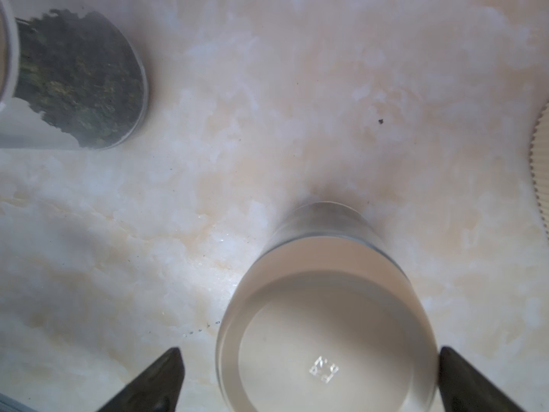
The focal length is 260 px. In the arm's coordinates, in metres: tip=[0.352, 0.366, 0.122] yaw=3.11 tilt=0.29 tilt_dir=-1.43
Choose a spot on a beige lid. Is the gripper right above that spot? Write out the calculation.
Beige lid: at (329, 352)
Going straight down, the gripper lands at: (310, 367)
Offset right in the picture ≈ 0.006 m
Offset up in the picture ≈ 0.010 m
Picture right, in the arm's axes = (cos(yaw), sin(yaw)) = (cos(3.11), sin(3.11)) = (-1.000, 0.032)
Picture up, in the arm's axes = (-sin(yaw), cos(yaw)) = (-0.032, -1.000)
Move = offset right × picture right + offset up × picture up = 0.006 × (-1.000, 0.032) + 0.010 × (-0.032, -1.000) = (-0.006, -0.010) m
Target = tip + move = (0.352, 0.366) + (-0.006, -0.010) = (0.346, 0.356) m
Distance to move = √((-0.006)² + (-0.010)²) = 0.012 m
Lined up (within 0.02 m)? 0.012 < 0.02, so yes
